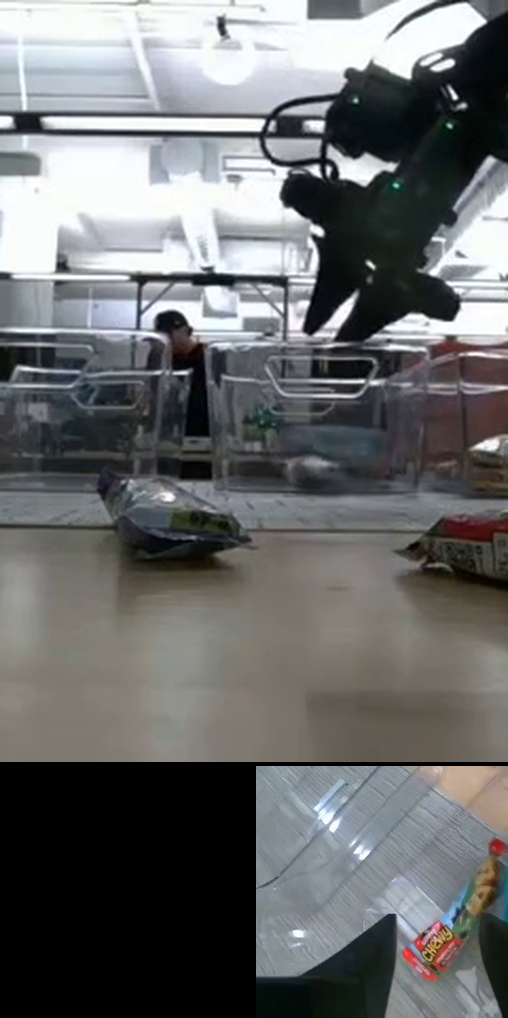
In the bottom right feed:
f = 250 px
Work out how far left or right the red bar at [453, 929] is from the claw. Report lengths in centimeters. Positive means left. -2.3
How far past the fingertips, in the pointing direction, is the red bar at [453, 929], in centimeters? 8.6
